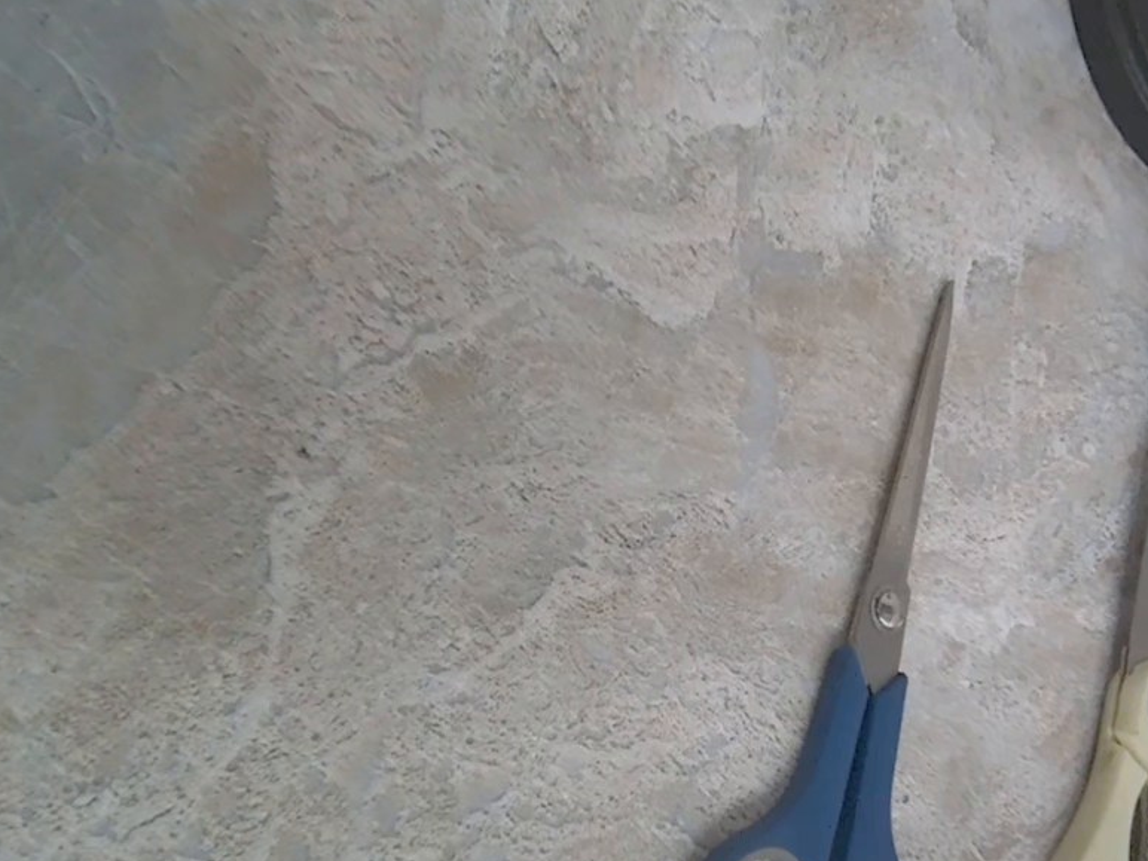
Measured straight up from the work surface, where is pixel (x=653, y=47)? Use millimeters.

0 millimeters

